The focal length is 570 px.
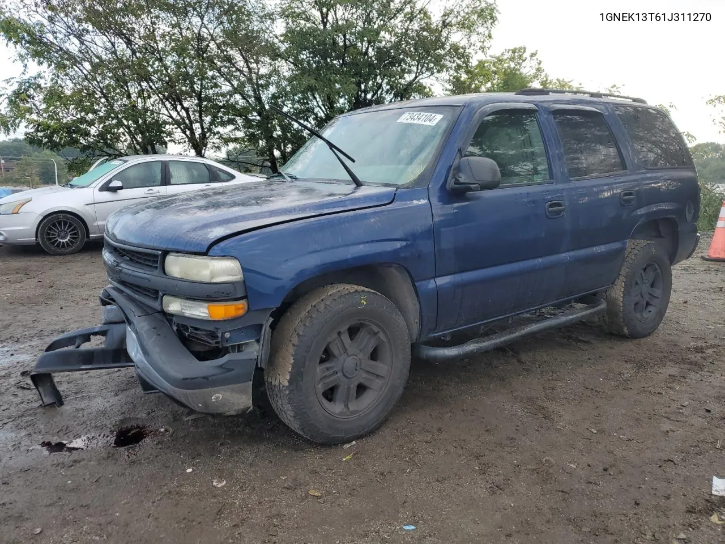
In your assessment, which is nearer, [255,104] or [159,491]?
[159,491]

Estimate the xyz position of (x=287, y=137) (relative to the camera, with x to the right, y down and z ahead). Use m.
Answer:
(-2.08, -3.73, 15.79)

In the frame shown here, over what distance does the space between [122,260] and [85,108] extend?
12.2 m

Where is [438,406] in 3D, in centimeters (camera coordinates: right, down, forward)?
(47, 83, 352)

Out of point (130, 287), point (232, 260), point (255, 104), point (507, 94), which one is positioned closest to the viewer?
point (232, 260)

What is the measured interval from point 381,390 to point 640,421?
1563 mm

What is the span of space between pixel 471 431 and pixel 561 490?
0.64 metres

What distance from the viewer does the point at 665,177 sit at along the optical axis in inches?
183

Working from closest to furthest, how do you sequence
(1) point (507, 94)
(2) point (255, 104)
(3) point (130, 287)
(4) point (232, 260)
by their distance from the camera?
(4) point (232, 260) → (3) point (130, 287) → (1) point (507, 94) → (2) point (255, 104)

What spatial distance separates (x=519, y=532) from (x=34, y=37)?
15.0 m

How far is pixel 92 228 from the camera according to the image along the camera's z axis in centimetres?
909

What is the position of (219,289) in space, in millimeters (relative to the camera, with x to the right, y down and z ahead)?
(-643, 78, 2559)

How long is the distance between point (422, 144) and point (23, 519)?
278 cm

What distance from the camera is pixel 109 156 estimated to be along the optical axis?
14.4 meters

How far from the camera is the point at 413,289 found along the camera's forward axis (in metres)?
3.24

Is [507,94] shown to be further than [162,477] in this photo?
Yes

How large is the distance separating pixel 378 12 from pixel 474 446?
603 inches

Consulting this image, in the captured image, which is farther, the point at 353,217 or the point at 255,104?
the point at 255,104

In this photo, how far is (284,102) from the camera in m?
15.3

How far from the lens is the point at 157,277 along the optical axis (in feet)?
9.00

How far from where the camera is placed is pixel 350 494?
2.60m

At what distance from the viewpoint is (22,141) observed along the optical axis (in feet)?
46.2

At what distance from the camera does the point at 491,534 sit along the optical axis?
2340 mm
